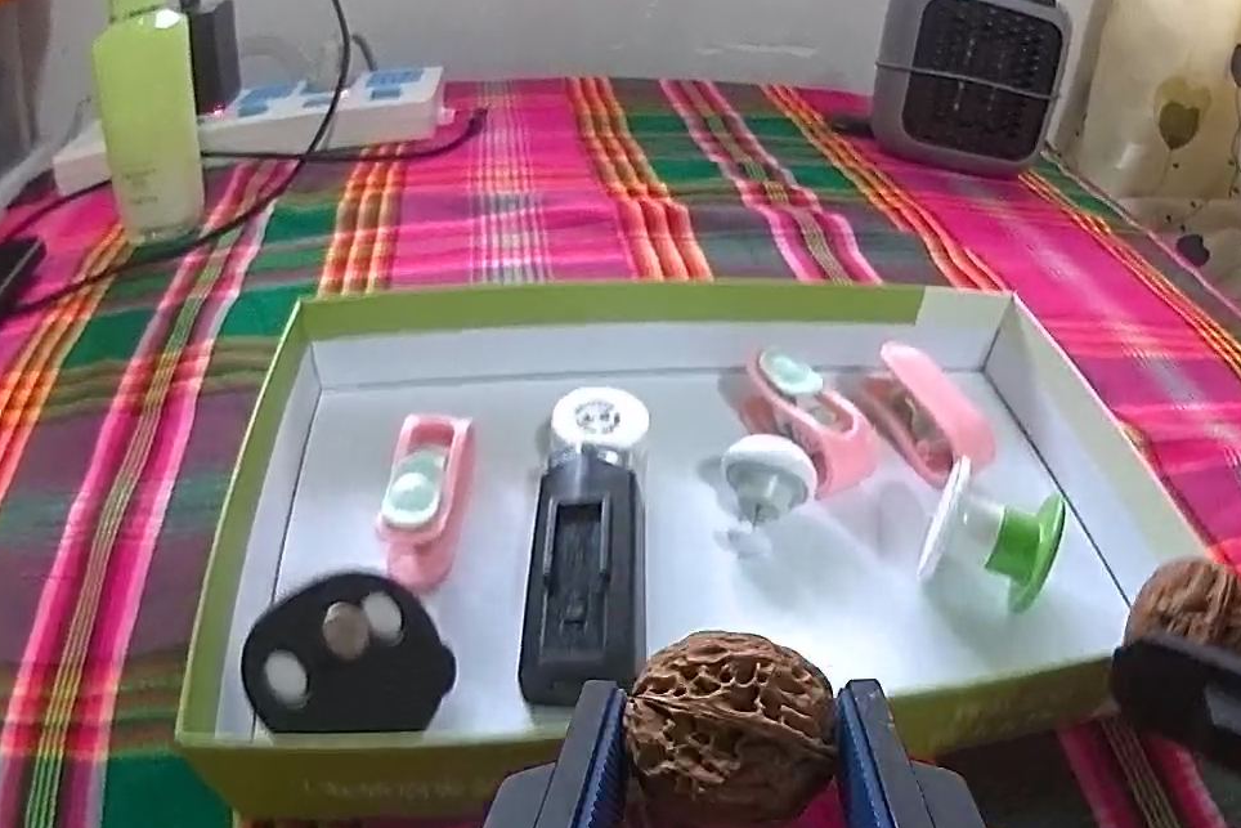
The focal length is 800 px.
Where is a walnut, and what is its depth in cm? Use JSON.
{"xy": [726, 716], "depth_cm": 10.3}
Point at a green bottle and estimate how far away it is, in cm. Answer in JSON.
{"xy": [139, 53], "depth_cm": 23.2}
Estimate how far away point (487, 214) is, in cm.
32.5
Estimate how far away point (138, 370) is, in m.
0.230
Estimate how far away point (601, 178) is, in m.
0.372
